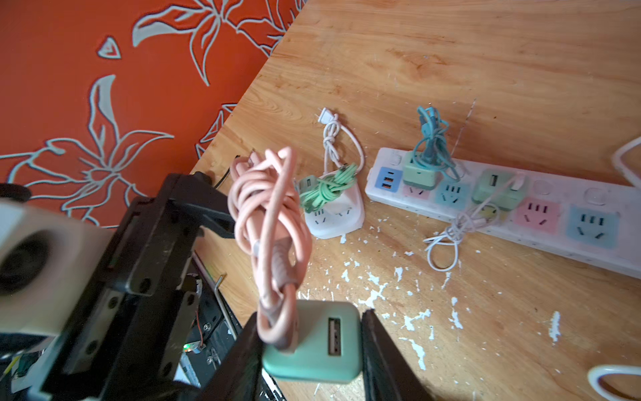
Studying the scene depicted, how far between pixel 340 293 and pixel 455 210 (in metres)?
0.198

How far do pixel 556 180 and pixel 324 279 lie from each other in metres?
0.317

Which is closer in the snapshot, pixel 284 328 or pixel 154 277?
pixel 284 328

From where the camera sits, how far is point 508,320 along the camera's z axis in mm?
256

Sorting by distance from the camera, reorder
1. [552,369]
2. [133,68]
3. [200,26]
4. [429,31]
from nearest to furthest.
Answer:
[552,369] → [429,31] → [133,68] → [200,26]

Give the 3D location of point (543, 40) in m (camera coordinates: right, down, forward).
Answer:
(0.347, -0.215, 0.337)

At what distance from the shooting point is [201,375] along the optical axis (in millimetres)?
407

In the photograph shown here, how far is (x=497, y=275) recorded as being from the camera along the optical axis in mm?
273

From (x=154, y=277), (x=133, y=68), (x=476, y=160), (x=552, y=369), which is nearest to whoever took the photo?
(x=154, y=277)

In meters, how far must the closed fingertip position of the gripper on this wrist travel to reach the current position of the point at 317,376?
0.018

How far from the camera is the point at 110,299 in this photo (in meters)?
0.126

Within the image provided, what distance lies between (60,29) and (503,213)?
767mm

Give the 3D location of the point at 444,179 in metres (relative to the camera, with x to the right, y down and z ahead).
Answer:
(0.180, -0.018, 0.307)

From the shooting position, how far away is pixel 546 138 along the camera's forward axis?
0.296 m

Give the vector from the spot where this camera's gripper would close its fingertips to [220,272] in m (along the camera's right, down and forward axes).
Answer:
(-0.193, 0.104, 0.376)

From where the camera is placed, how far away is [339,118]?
1.520 ft

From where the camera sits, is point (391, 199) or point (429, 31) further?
point (429, 31)

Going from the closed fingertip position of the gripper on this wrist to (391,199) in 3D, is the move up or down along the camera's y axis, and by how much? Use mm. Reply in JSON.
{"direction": "up", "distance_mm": 42}

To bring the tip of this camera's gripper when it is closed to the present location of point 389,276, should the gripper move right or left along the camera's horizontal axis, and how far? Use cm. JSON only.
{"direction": "right", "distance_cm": 11.2}

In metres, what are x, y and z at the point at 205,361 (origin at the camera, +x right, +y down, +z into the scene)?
(-0.198, 0.288, 0.413)

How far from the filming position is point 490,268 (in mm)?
278

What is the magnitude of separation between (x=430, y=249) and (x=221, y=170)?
500mm

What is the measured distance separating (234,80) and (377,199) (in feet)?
1.833

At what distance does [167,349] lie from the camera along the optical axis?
0.484ft

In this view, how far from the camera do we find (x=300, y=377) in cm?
8.1

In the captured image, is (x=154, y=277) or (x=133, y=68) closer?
(x=154, y=277)

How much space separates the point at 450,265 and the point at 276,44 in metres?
0.733
